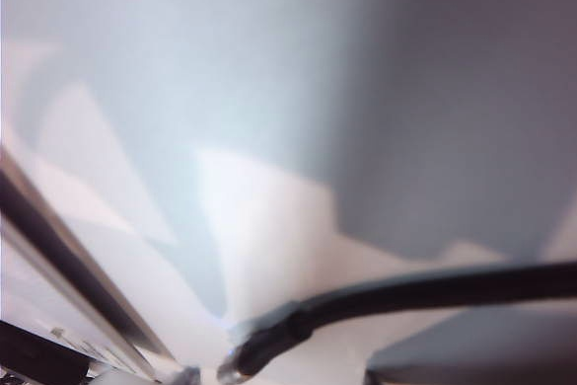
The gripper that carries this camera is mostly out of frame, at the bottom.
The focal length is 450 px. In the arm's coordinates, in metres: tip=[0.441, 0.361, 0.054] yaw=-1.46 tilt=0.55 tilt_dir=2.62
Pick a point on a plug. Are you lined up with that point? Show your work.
Plug: at (234, 366)
Where the gripper would land: (281, 368)
Gap right in the picture ≈ -0.010 m
Gap up in the picture ≈ -0.003 m
Picture right, in the arm's axes = (cos(yaw), sin(yaw)) = (cos(-1.46), sin(-1.46)) = (0.111, -0.994)
Picture up, in the arm's axes = (-sin(yaw), cos(yaw)) = (0.994, 0.111)
Move = gap right * picture right + gap up * picture up = -0.010 * (0.111, -0.994) + (-0.003) * (0.994, 0.111) = (-0.004, 0.010) m
Target = tip + move = (0.441, 0.361) + (-0.004, 0.010) = (0.437, 0.371) m
Length of the move = sqrt((-0.004)^2 + 0.010^2) = 0.011 m
Lined up (within 0.02 m)? 0.011 < 0.02, so yes
